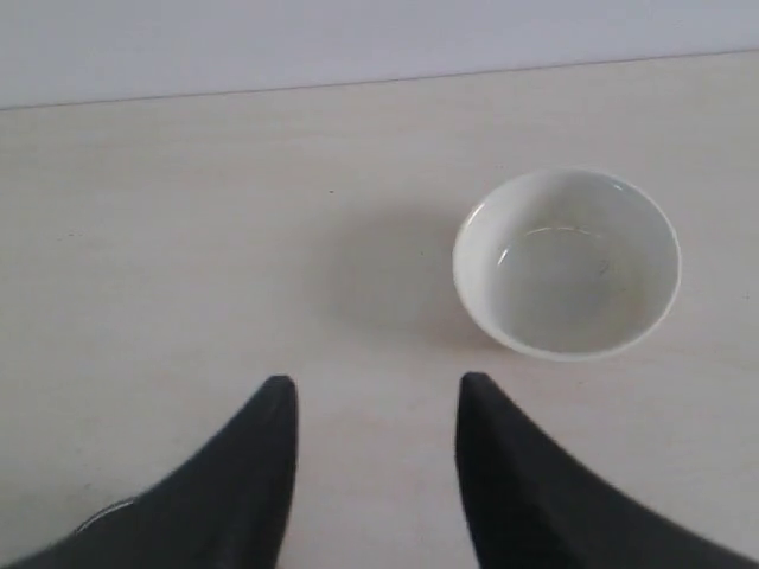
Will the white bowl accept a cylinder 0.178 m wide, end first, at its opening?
no
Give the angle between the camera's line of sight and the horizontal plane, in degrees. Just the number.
61
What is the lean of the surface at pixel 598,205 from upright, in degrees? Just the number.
27
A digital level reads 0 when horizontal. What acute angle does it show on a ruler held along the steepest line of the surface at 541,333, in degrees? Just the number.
1
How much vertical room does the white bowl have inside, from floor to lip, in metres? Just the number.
0.056
